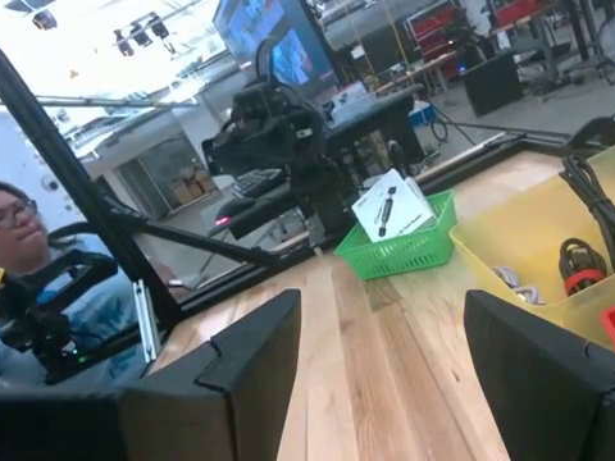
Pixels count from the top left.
Q1. What's the straight distance from the surface at (159, 318) over to the surface at (132, 159)? Roughly is fine. Don't use digits.
A1. four thousand forty-six millimetres

Q2. Tell which is farther away: the surface at (496, 434) or the surface at (132, 159).
A2. the surface at (132, 159)

Q3. depth from camera for the surface at (282, 277)
Roughly is fine. Don't use digits.
A3. seven hundred fifty-three millimetres

